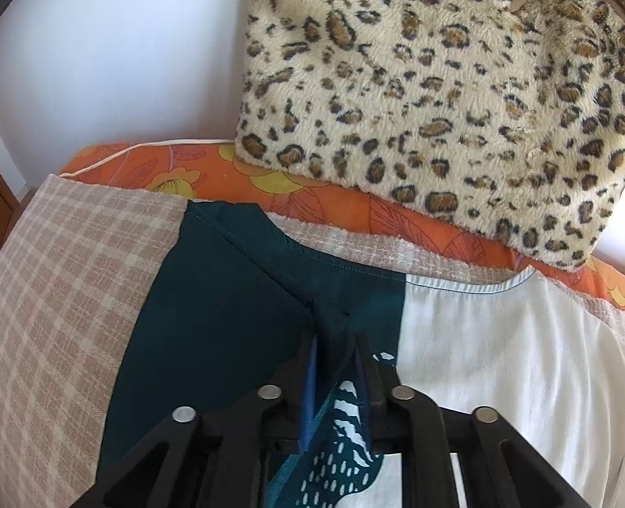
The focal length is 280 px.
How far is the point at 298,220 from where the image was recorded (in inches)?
8.29

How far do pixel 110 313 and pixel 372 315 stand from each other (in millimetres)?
182

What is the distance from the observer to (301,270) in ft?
0.57

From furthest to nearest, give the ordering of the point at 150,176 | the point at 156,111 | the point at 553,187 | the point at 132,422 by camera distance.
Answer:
1. the point at 156,111
2. the point at 150,176
3. the point at 553,187
4. the point at 132,422

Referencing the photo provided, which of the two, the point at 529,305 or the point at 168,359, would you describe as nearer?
the point at 168,359

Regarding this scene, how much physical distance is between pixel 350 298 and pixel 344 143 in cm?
12.1

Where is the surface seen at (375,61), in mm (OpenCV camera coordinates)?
(43, -143, 166)

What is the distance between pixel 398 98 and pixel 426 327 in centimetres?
16.3

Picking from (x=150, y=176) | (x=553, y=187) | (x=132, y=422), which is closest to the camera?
(x=132, y=422)

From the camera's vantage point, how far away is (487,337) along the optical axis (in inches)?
6.00

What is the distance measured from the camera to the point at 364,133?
0.654 feet

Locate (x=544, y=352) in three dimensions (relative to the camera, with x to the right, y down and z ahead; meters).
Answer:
(0.169, 0.070, 0.141)

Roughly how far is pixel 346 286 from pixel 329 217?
6.6 centimetres

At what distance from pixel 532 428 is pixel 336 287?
16.4 cm

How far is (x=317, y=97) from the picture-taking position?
19.5cm

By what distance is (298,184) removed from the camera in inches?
9.25

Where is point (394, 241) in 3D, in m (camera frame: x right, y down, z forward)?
(0.058, -0.009, 0.192)

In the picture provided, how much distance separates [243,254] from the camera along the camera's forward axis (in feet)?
0.58

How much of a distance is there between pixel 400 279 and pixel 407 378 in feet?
0.21

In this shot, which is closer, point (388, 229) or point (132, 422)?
point (132, 422)

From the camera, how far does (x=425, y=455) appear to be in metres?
0.05

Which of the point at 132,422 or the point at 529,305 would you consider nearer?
the point at 132,422

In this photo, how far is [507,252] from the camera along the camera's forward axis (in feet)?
0.65
